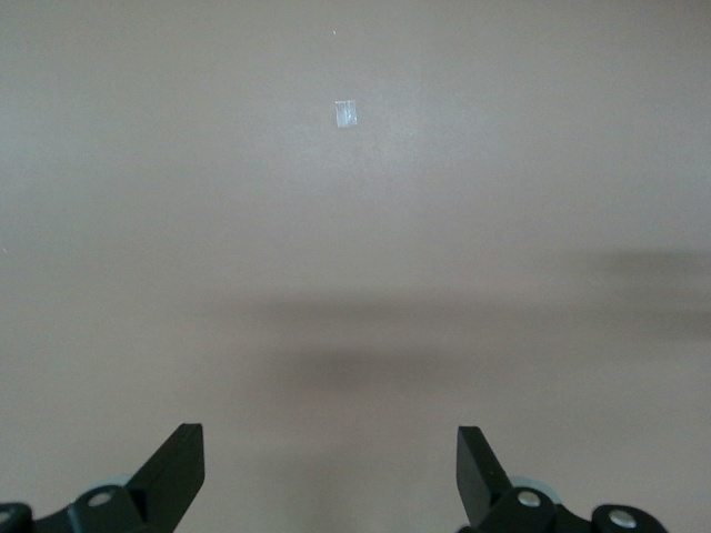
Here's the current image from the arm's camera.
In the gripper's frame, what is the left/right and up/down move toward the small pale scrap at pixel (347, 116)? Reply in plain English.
To center the small pale scrap at pixel (347, 116) on the tool axis, the gripper moves 0.5 centimetres left and 22.0 centimetres up.
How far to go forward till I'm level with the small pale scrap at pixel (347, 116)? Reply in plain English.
Depth-wise, along the approach, the small pale scrap at pixel (347, 116) lies in front of the fingers by 38.2 centimetres.
